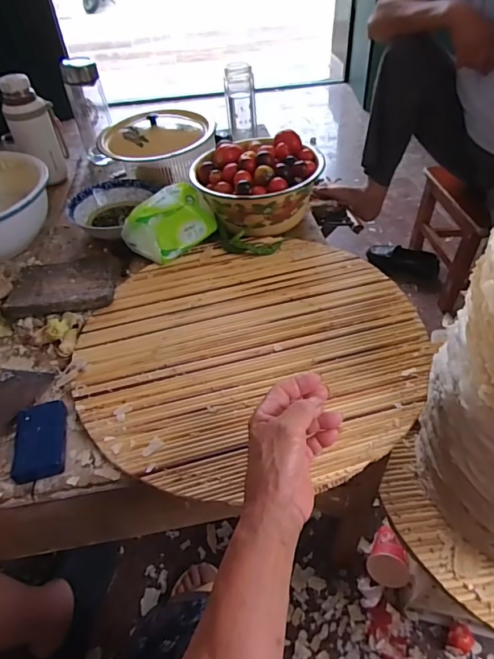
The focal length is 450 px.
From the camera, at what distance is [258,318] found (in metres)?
0.634

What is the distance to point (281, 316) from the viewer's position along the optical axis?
633 millimetres

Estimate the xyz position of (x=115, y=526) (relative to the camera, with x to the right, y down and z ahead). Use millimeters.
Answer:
(-175, 261, 593)

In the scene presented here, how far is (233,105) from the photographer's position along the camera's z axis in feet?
3.338

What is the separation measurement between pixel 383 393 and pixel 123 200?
0.678 metres

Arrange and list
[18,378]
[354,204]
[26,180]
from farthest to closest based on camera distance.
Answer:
[354,204] > [26,180] > [18,378]

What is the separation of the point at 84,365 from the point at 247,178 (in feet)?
1.286

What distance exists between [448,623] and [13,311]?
896 millimetres

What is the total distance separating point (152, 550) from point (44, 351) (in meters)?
0.515

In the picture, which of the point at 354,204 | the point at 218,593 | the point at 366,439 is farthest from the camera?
the point at 354,204

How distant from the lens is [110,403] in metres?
0.542

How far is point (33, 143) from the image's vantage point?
3.273 ft

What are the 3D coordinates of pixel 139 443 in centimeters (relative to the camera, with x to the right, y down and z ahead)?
(-12.1, 12.8, 50.1)

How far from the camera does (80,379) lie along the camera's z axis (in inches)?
22.93

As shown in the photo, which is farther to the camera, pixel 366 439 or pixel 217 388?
pixel 217 388

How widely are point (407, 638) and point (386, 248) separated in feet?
3.753

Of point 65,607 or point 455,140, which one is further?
point 455,140

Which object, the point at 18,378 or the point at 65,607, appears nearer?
the point at 18,378

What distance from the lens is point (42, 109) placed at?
38.51 inches

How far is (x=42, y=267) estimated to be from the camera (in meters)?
0.784

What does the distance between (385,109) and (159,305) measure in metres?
0.845

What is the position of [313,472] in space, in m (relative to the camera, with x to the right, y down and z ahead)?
(0.068, 0.146, 0.456)

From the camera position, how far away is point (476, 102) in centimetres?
100.0
